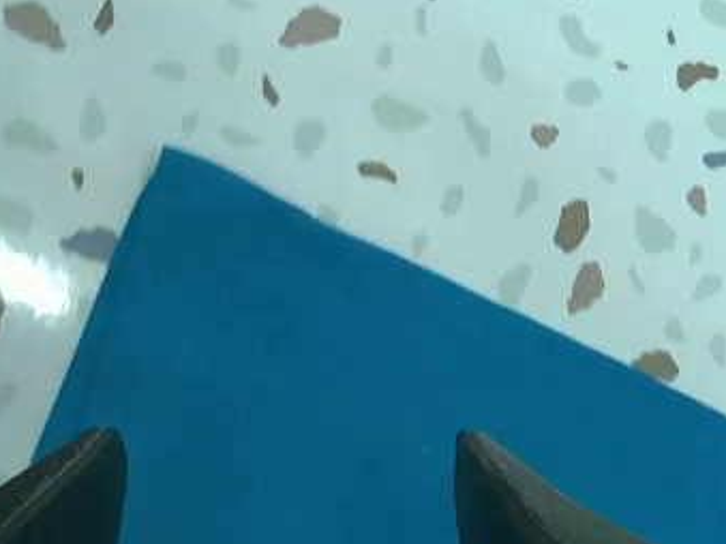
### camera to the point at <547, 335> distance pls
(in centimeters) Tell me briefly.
Maybe 29.8 centimetres.

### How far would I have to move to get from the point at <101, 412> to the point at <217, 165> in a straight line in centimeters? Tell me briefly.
Best guess: 8.7 centimetres.

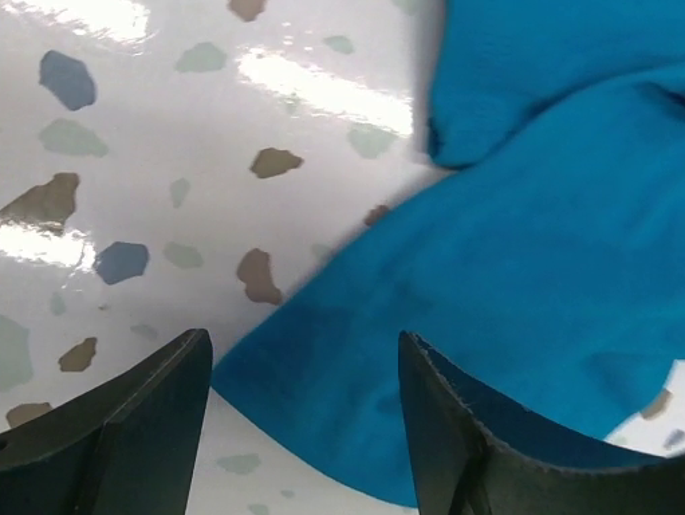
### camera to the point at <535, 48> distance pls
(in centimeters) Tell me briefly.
Maybe 16.8 centimetres.

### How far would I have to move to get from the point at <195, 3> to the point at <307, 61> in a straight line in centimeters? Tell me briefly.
Best guess: 3.4 centimetres.

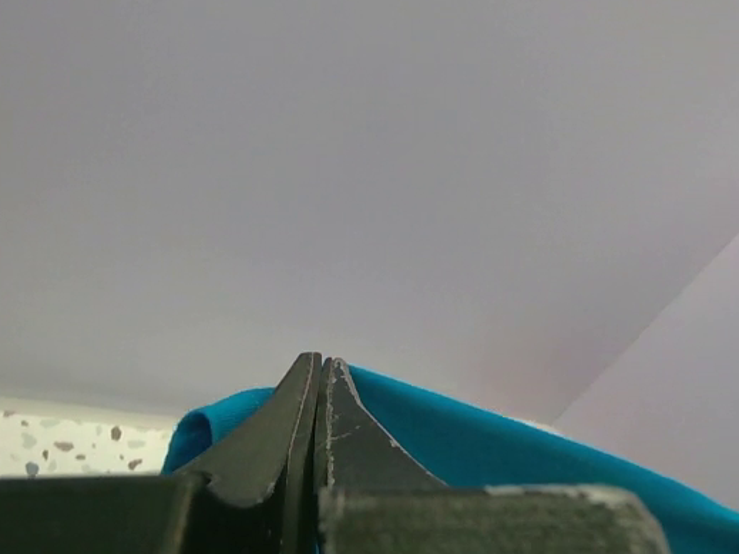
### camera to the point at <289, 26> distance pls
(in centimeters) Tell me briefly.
Maybe 48.5 centimetres.

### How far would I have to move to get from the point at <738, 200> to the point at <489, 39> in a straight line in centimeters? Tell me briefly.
Best guess: 52.2 centimetres.

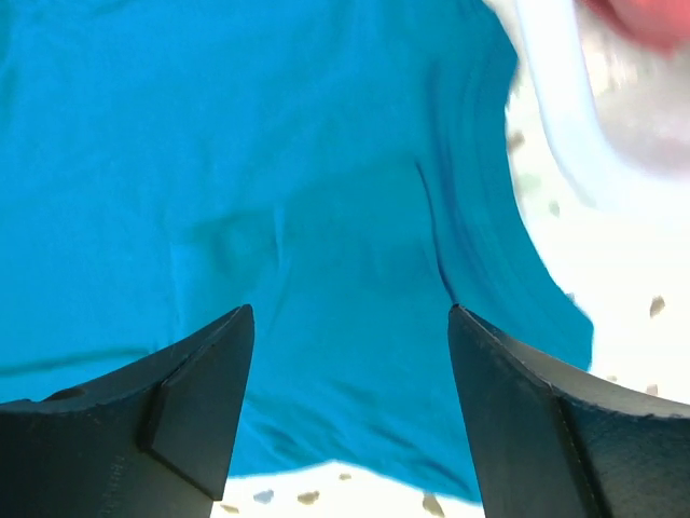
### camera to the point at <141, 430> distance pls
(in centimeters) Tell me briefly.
Maybe 7.1 centimetres.

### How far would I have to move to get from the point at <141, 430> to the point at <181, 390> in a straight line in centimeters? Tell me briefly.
Best guess: 1.6 centimetres.

